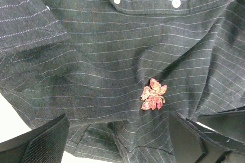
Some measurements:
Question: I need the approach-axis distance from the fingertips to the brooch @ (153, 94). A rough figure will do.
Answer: ~6 cm

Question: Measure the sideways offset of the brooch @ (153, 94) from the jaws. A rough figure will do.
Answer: right 4 cm

